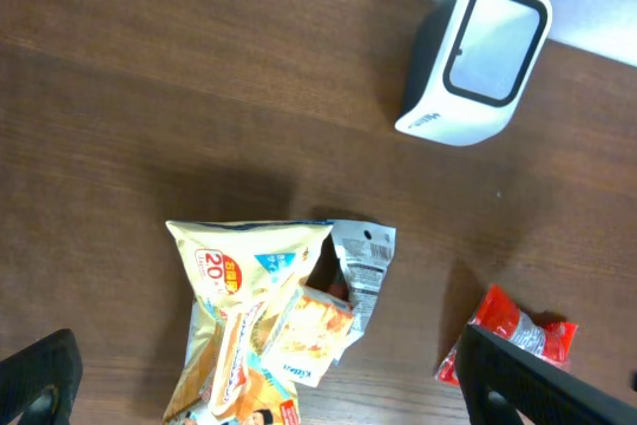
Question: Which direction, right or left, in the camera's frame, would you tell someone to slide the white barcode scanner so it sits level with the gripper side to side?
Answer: left

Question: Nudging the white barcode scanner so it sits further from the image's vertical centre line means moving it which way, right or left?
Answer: right

